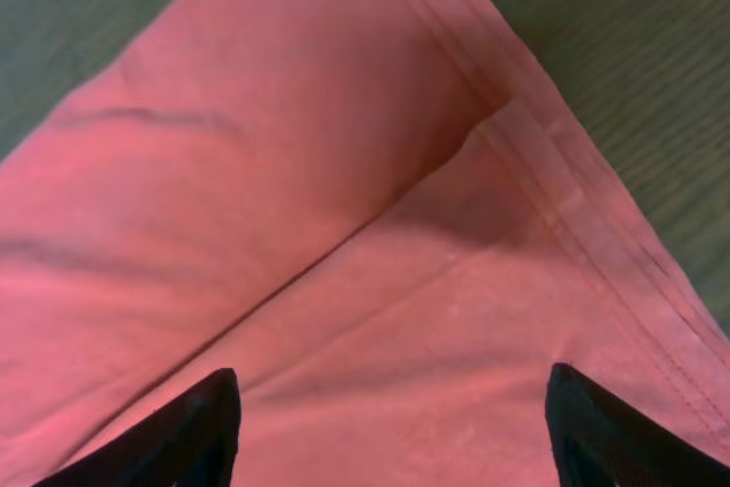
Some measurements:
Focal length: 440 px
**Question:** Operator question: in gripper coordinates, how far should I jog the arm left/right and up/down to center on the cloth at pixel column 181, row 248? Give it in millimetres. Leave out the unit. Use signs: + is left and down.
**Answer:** +103, +22

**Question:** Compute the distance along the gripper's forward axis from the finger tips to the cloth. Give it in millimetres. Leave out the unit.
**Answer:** 123

